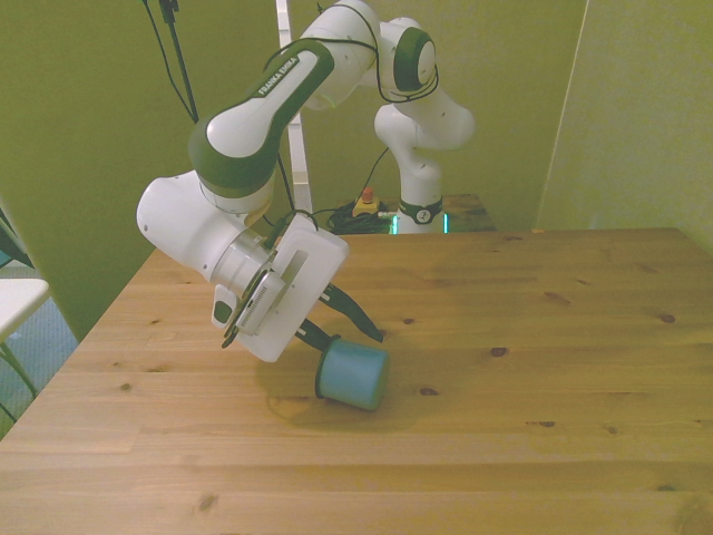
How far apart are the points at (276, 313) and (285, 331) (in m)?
0.027
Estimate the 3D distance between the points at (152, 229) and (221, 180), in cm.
11.8
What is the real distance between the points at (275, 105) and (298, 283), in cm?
21.6
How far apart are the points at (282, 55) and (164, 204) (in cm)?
24.1
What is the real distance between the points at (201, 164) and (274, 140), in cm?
8.6
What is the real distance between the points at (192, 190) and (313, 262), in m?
0.185
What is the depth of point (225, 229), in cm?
53.9
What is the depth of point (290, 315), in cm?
56.3
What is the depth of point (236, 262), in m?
0.526
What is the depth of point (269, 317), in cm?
57.0
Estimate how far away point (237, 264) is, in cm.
52.6
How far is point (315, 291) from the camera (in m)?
0.545
